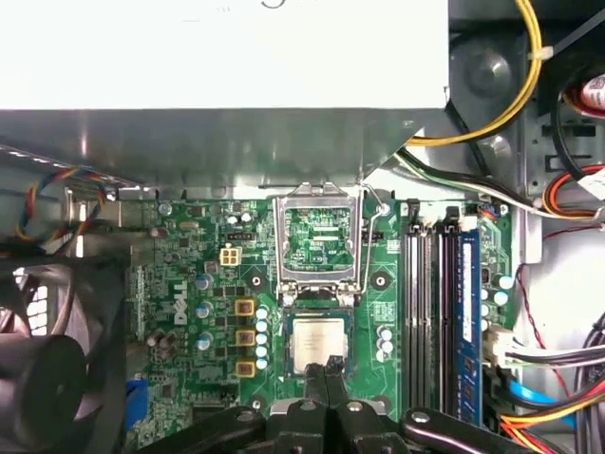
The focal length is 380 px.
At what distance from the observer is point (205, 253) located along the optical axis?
0.748 ft

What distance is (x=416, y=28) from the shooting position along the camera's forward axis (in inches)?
3.45

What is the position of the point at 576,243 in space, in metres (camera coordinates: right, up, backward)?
(0.177, -0.011, -0.241)

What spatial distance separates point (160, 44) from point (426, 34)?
0.062 metres

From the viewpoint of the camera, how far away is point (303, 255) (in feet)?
0.746

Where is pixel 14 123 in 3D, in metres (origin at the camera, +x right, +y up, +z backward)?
(-0.078, 0.028, -0.100)

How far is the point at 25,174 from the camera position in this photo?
5.90 inches

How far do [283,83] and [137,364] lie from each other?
7.69 inches

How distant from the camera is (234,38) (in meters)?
0.088

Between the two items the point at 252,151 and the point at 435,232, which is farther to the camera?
the point at 435,232

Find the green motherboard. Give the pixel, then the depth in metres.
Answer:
[179,285], 0.228 metres

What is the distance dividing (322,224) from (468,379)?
0.119m

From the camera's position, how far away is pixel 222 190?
0.234m

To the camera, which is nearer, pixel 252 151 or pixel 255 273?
pixel 252 151

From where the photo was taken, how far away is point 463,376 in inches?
8.33

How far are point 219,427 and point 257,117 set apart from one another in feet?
0.261

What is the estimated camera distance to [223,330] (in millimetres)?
227
